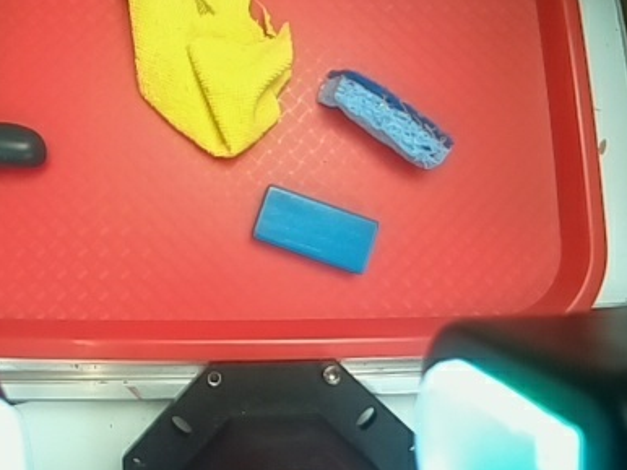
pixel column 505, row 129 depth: 32.7 cm
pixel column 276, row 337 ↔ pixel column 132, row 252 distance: 9.1 cm
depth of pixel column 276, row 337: 28.7 cm
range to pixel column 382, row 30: 31.5 cm
